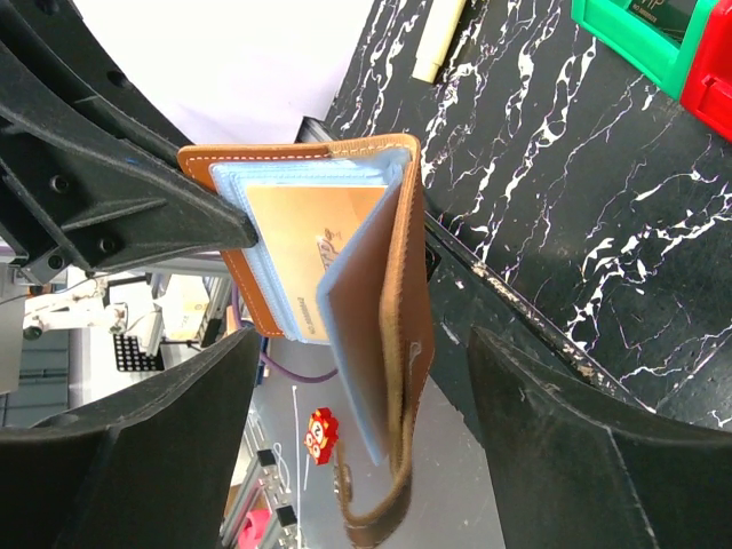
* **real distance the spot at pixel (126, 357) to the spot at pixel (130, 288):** 154 centimeters.
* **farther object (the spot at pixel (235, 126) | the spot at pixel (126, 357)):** The spot at pixel (126, 357).
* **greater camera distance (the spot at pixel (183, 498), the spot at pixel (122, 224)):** The spot at pixel (122, 224).
